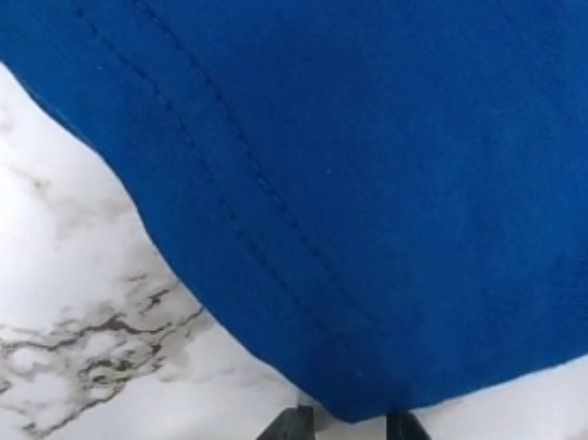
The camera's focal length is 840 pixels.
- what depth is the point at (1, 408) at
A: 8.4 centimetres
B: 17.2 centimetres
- B: 17.2 centimetres
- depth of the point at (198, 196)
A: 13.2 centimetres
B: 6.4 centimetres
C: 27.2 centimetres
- A: 13.2 centimetres
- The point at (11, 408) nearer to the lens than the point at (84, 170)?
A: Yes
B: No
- B: No
